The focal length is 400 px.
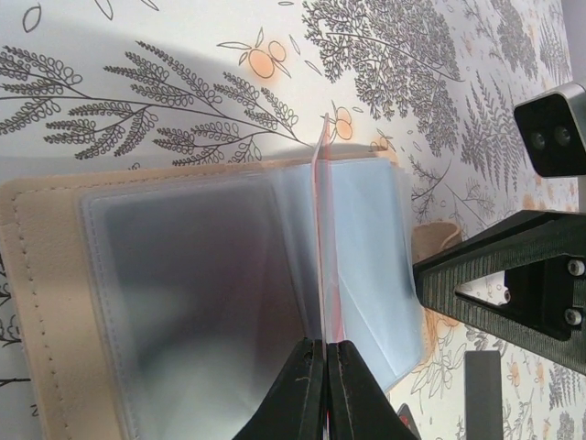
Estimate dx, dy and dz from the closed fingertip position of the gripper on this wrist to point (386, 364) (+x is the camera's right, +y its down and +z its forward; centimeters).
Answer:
(3.1, 2.6, 6.9)

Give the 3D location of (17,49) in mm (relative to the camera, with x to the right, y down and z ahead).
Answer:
(-64, -40, 96)

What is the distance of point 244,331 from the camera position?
0.401 feet

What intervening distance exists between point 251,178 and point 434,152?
14.1cm

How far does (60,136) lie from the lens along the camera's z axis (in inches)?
3.95

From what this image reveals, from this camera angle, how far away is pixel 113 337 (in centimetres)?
10.2

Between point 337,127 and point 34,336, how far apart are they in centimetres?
12.9

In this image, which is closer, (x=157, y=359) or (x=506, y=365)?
(x=157, y=359)

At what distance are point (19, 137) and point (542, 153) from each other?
0.709ft

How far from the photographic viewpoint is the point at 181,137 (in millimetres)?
122

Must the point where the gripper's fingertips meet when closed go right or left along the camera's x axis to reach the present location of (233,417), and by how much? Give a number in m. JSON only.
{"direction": "left", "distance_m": 0.026}

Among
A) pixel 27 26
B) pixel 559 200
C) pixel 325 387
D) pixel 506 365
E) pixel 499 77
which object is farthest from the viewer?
pixel 559 200

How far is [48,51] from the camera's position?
0.101 meters

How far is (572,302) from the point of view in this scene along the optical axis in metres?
0.159

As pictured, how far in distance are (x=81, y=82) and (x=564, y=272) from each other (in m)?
0.189

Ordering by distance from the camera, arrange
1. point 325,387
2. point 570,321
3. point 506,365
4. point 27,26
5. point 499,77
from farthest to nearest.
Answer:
point 499,77, point 506,365, point 570,321, point 27,26, point 325,387

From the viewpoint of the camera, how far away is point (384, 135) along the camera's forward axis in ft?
0.644

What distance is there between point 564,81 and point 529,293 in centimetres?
46.8

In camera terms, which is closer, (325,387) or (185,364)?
(325,387)

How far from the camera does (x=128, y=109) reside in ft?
0.368

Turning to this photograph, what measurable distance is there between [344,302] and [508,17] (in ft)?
1.211

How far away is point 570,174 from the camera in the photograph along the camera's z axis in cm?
18.3

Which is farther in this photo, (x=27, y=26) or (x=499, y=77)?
(x=499, y=77)

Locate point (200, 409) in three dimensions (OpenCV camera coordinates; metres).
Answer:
(-0.026, 0.053, 0.112)

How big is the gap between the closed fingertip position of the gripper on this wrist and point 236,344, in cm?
3.6

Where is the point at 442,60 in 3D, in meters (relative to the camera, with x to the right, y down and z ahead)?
(0.099, -0.105, 0.254)

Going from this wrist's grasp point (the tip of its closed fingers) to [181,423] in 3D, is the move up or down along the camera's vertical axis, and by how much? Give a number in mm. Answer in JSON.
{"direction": "down", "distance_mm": 21}
